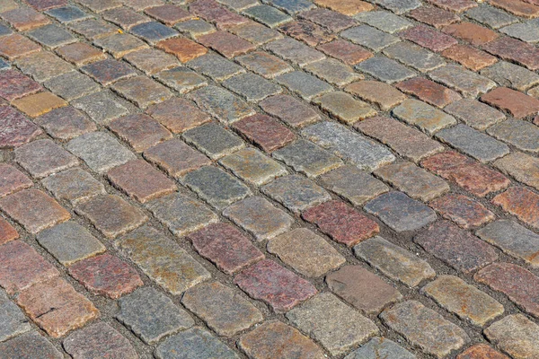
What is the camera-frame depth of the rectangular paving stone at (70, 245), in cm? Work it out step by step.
Edges: (36, 236), (105, 249)
Real size parallel to the image plane ≈ 26.9 cm
Size in pixels = sqrt((105 - 36)^2 + (249 - 236)^2) = 70 px
Focal length ≈ 840 px
Distance from the camera = focal length * real size / size in pixels = 840 * 26.9 / 70 = 322.8 cm
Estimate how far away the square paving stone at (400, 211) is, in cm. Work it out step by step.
Edges: (364, 206), (436, 217)
Real size parallel to the image plane ≈ 30.0 cm
Size in pixels = sqrt((436 - 364)^2 + (217 - 206)^2) = 73 px
Distance from the camera = focal length * real size / size in pixels = 840 * 30.0 / 73 = 345.2 cm
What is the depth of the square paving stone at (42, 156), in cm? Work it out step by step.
Edges: (14, 151), (78, 161)
Real size parallel to the image plane ≈ 28.2 cm
Size in pixels = sqrt((78 - 14)^2 + (161 - 151)^2) = 65 px
Distance from the camera = focal length * real size / size in pixels = 840 * 28.2 / 65 = 364.4 cm
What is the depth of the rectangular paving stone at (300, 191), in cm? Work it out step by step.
Edges: (260, 188), (331, 198)
Real size parallel to the image plane ≈ 29.8 cm
Size in pixels = sqrt((331 - 260)^2 + (198 - 188)^2) = 72 px
Distance from the camera = focal length * real size / size in pixels = 840 * 29.8 / 72 = 347.7 cm
